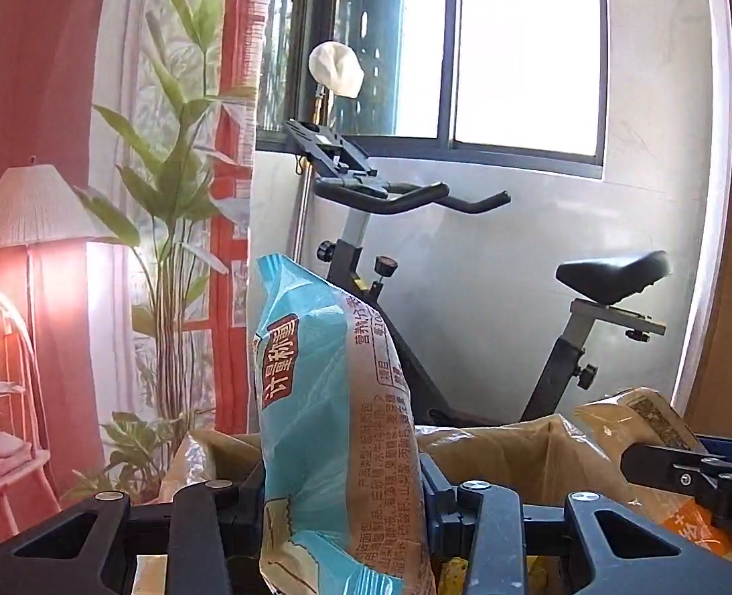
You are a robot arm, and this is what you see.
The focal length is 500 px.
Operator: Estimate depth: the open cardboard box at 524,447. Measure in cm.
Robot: 37.7 centimetres.
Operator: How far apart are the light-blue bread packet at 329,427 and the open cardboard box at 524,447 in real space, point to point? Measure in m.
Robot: 0.313 metres.
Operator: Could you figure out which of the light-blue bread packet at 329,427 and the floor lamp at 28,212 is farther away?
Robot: The floor lamp.
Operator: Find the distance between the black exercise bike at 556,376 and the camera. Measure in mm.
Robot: 959 millimetres.
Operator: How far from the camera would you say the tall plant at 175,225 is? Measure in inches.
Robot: 34.4 inches.
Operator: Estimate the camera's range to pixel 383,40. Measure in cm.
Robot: 155.3 centimetres.
